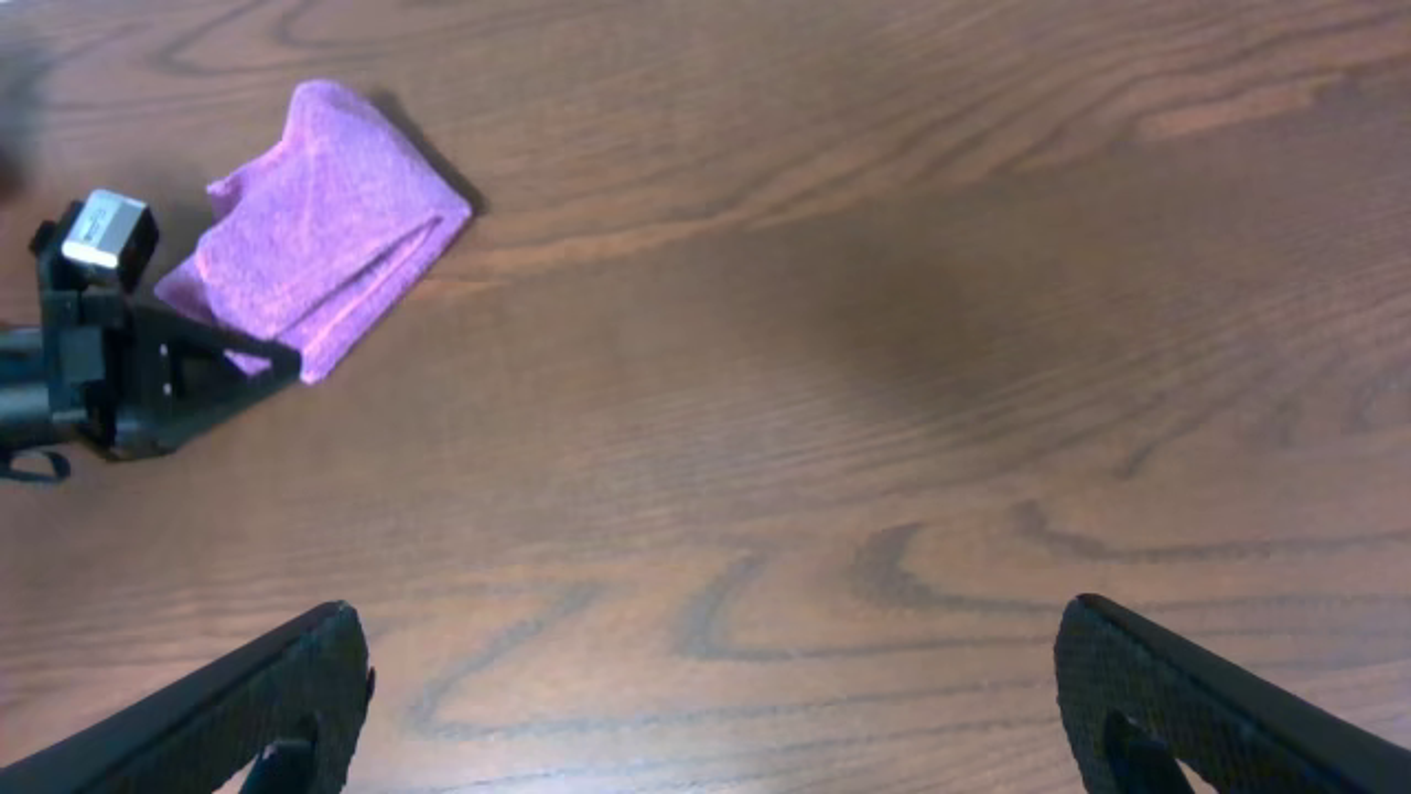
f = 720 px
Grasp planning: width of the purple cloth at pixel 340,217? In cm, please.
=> 14.4
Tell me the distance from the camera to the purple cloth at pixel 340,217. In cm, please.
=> 40.0
